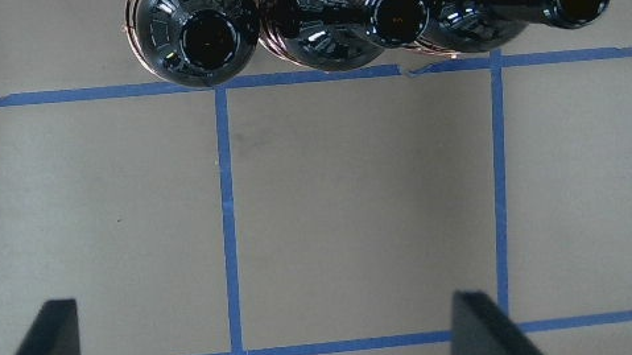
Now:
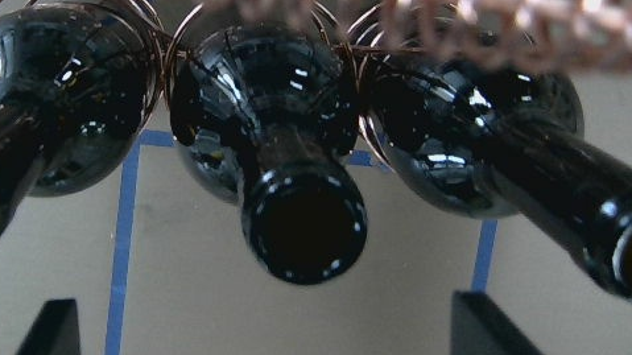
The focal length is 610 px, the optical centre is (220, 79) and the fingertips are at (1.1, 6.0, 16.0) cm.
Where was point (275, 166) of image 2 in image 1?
out of view
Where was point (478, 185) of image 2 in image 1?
[484, 20]
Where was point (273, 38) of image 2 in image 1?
out of view
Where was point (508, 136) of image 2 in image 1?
out of view
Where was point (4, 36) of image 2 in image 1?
out of view
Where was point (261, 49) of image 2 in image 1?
out of view
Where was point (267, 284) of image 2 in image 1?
[340, 178]
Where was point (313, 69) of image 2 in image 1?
out of view
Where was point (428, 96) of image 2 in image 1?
out of view
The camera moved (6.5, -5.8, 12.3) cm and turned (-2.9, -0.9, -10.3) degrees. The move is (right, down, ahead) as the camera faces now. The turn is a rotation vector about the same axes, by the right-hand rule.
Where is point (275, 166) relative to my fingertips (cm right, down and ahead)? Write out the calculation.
Match in image 1: out of view, so can't triangulate
Estimated depth ≈ 13.9 cm
Right of the camera = (x - centre x) * depth / focal length = (275 - 220) * 13.9 / 610 = 1.3 cm
Down from the camera = (y - centre y) * depth / focal length = (166 - 79) * 13.9 / 610 = 2.0 cm
Offset = (right, down, depth) - fingertips = (1.3, 2.0, 13.9) - (1.1, 6.0, 16.0) = (0.2, -4.0, -2.1) cm
Would the fingertips close on that exact spot? no
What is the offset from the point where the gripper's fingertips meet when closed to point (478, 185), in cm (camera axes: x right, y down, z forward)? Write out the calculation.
Match in image 1: (484, 20)
Lens distortion: small
Corrected for the turn = (484, 20) rotated by (2.9, 0.9, 10.3) degrees = (506, 38)
Shift in y = 38 - 185 = -147 px
Pixels from centre = 38 - 79 = -41 px
Depth = (focal length * move down - pixels from centre * move ahead) / shift = (610 * (-5.8) - (-41) * 12.3) / (-147) = (-3538 - (-504.3)) / (-147) = -3033.7 / (-147) = 20.6 cm
Right of the camera = (x - centre x) * depth / focal length = (478 - 220) * 20.6 / 610 = 8.7 cm
Down from the camera = (y - centre y) * depth / focal length = (185 - 79) * 20.6 / 610 = 3.6 cm
Offset = (right, down, depth) - fingertips = (8.7, 3.6, 20.6) - (1.1, 6.0, 16.0) = (7.6, -2.4, 4.6) cm
Would the fingertips close on that exact spot? no
